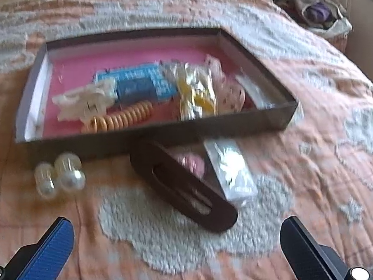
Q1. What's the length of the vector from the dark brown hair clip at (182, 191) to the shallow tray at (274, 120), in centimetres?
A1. 14.5 cm

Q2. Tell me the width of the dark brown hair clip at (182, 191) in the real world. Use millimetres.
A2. 32 mm

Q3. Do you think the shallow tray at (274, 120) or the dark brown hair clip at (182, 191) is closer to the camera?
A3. the dark brown hair clip

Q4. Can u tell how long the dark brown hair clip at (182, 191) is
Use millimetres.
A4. 109 mm

